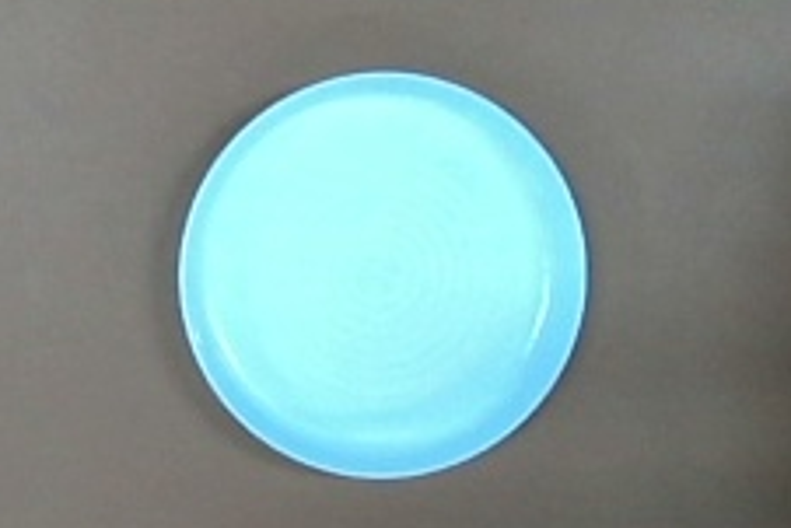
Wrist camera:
### What's the actual width across the blue plate (centimetres)? Tell me briefly.
The estimated width of the blue plate is 18.9 cm.

### Depth of the blue plate from the viewer (centimetres)? Tell me briefly.
Seen from the camera, the blue plate lies at a depth of 63.4 cm.

